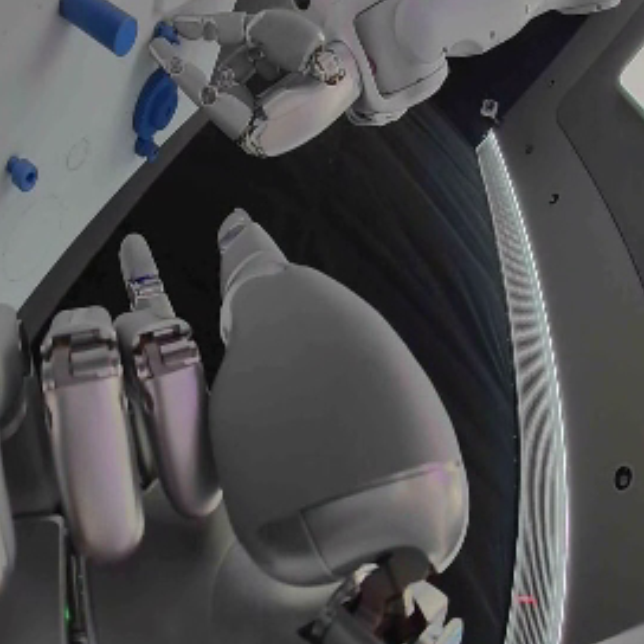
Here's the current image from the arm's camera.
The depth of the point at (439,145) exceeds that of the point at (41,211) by 224.7 cm.
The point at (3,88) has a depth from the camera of 7.1 cm.
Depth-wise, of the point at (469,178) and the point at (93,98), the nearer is the point at (93,98).
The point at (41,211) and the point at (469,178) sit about 301.0 cm from each other.
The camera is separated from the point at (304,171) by 113.3 cm.
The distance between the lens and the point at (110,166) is 21.9 cm.
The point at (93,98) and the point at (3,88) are 8.3 cm apart.
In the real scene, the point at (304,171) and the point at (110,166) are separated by 98.3 cm, point to point.
